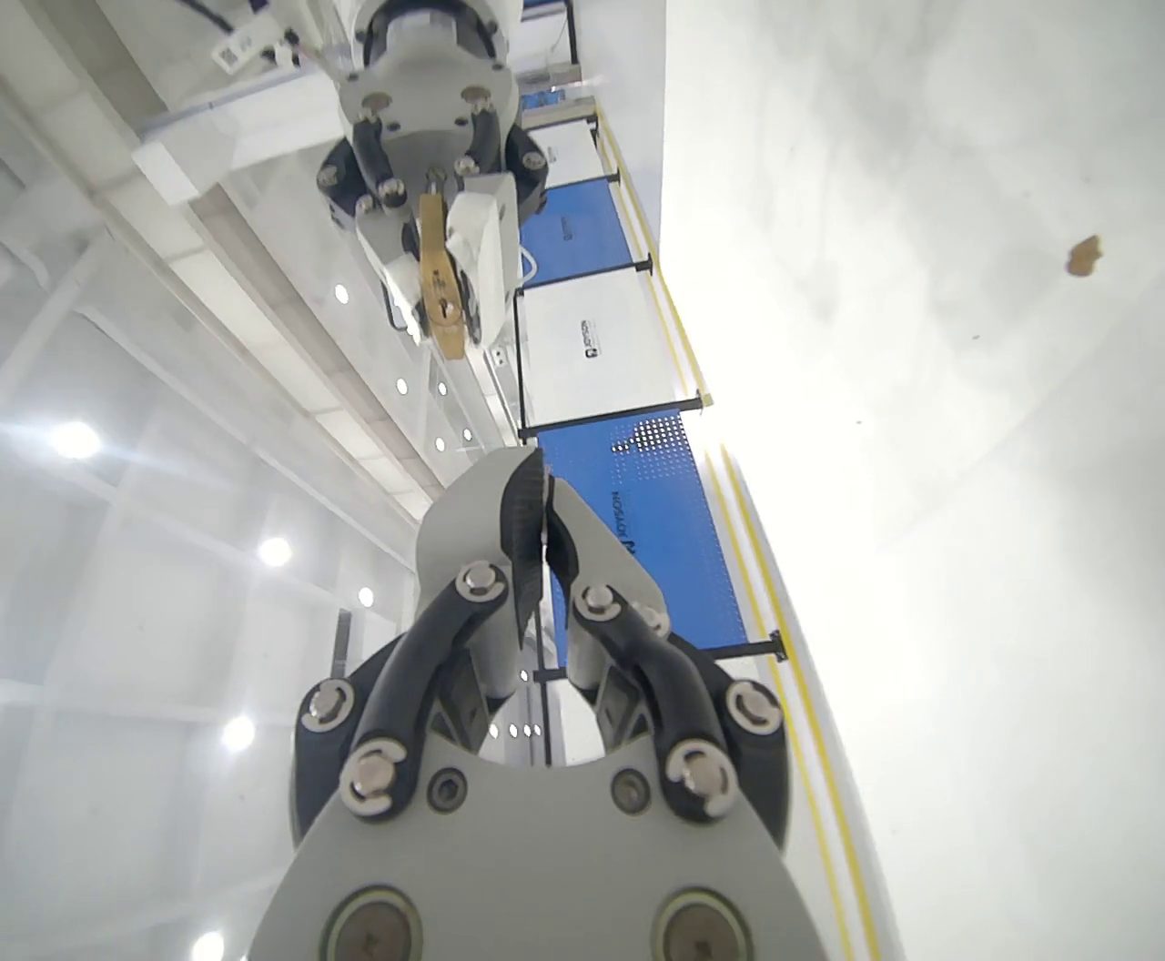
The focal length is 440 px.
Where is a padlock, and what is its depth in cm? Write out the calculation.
Position in the image: (440, 296)
Edges: (424, 194), (451, 359)
Size in pixels = sqrt((451 - 424)^2 + (359 - 194)^2) = 167 px
Physical size: about 5.3 cm
Distance = focal length * physical size / size in pixels = 440 * 5.3 / 167 = 14.0 cm
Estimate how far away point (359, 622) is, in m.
4.321
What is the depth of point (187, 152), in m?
2.858
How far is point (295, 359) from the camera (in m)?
3.855
